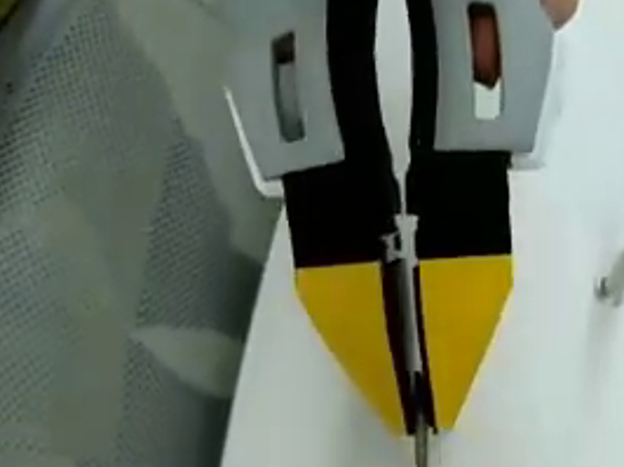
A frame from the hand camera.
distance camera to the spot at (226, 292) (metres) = 0.300
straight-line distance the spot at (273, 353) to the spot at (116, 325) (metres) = 0.081
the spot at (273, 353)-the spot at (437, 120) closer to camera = spot at (437, 120)
